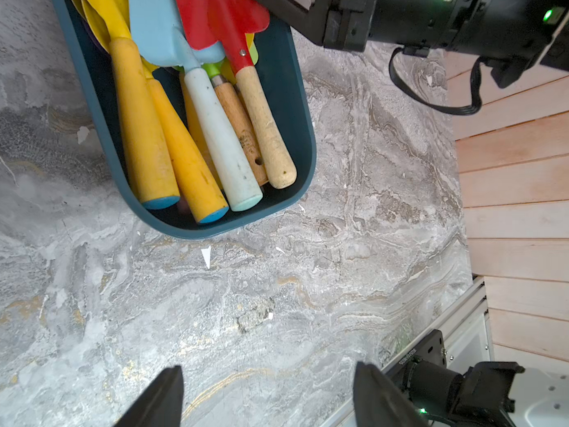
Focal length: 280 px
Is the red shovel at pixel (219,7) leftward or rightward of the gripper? Left
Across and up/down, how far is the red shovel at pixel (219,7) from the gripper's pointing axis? 1.4 inches to the left; 5.0 inches up
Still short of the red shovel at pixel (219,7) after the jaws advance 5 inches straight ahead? Yep
